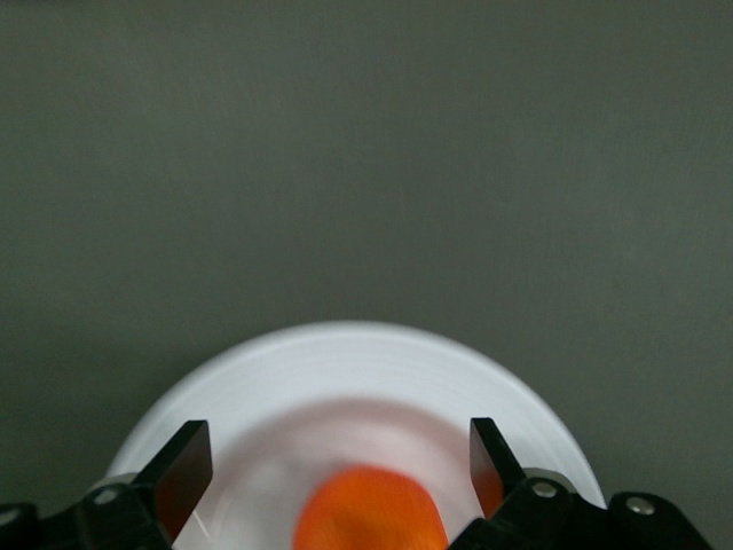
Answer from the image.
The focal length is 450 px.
Q: Vertically, in the gripper's view, how far is the orange located at x=369, y=511 from the jaws' center line (mm)? Answer in JSON. Positive means up.
A: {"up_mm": -42}
Q: What is the forward (approach-axis) distance from the jaw tips to the orange located at x=369, y=511 (mm)? Answer in JSON.
A: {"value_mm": 27}
Q: Estimate the left/right move needed to align the gripper with the orange located at x=369, y=511. (Unit: mm) Answer in JSON. Count left as positive.
A: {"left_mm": -10}
